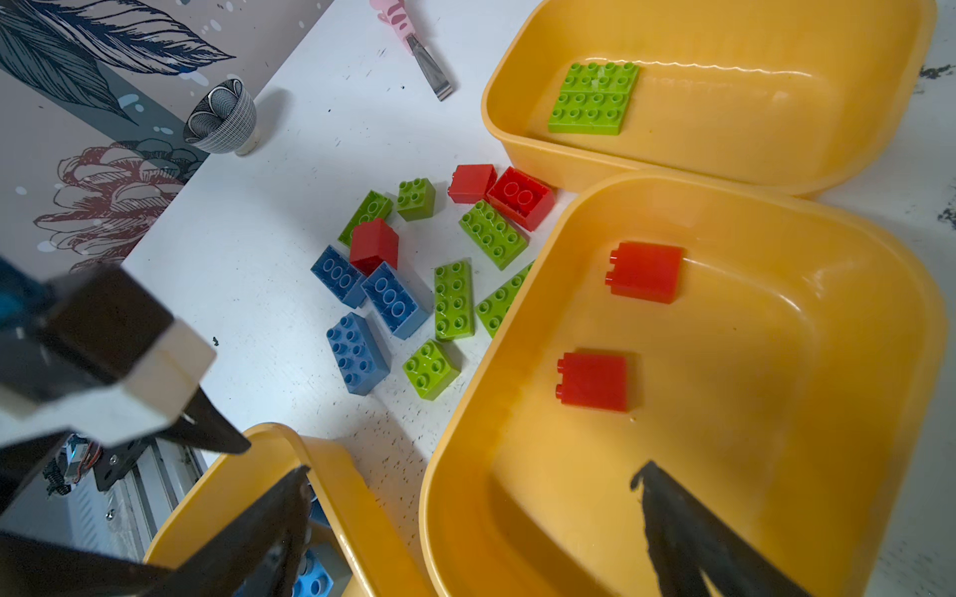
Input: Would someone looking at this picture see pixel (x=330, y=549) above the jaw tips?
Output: No.
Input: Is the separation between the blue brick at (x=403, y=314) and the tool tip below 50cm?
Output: Yes
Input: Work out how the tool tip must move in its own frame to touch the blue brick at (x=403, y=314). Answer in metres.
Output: Go 0.059m left, 0.056m down and 0.185m forward.
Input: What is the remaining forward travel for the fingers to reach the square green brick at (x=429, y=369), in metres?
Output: 0.145m from the fingertips.
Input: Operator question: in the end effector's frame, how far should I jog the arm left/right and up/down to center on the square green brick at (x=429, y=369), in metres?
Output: Move 0.034m left and 0.079m down.
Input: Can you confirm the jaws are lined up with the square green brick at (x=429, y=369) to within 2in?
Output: No
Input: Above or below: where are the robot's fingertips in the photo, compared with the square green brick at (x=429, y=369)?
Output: The robot's fingertips appear below the square green brick at (x=429, y=369) in the photo.
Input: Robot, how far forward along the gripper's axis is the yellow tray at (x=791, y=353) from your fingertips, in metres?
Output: 0.096m or so.
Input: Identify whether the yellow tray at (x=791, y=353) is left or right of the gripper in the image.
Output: Right, judging by the image.
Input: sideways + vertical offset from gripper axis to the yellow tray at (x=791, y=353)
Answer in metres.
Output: Go 0.184m right and 0.030m down.
